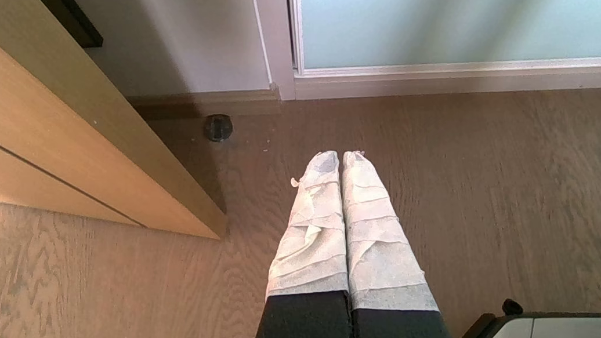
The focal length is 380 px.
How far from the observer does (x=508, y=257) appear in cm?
71.2

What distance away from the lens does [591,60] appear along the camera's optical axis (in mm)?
785

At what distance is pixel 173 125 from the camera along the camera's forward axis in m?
0.836

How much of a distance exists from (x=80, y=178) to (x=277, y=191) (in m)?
0.389

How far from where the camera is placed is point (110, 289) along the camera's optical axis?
0.703 meters

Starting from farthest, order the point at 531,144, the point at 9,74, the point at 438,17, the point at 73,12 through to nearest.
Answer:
the point at 531,144, the point at 438,17, the point at 73,12, the point at 9,74

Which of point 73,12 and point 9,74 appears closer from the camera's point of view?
point 9,74

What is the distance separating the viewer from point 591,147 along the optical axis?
791 mm

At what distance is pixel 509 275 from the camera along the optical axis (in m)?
0.700

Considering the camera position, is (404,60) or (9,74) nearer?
(9,74)

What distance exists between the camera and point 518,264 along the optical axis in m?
0.707

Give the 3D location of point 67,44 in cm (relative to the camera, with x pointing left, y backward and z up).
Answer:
(16.2, -26.5, 8.6)

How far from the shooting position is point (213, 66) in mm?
707

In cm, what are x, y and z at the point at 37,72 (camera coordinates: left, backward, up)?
(16.9, -24.4, 6.2)

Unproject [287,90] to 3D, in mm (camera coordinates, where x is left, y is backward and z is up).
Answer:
(28, -822, 167)

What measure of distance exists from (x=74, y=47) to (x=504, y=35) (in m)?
0.713

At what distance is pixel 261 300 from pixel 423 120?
50.4 cm

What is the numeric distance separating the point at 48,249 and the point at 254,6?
24.01 inches

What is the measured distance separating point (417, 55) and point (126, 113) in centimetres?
59.2

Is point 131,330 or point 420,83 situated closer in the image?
point 131,330

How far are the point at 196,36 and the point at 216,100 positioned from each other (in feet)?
0.593

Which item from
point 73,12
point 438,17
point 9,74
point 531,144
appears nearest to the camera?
point 9,74

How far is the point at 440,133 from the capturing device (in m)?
0.814
